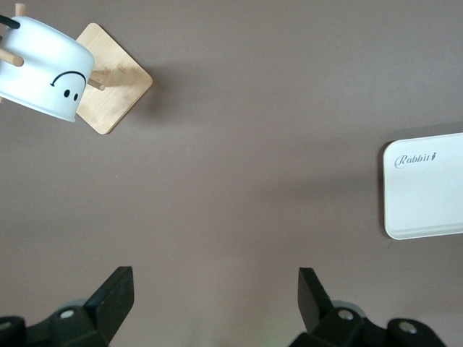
**With a left-right mirroring error, which side of the gripper would the wooden peg at (x=13, y=59) show up on in the camera image, right or left? Answer in JSON.**
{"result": "right"}

**Nudging the white cup at (x=51, y=81) so it sits nearer the image's vertical centre line means moving it which way, right or left? Answer in JSON.**
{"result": "right"}

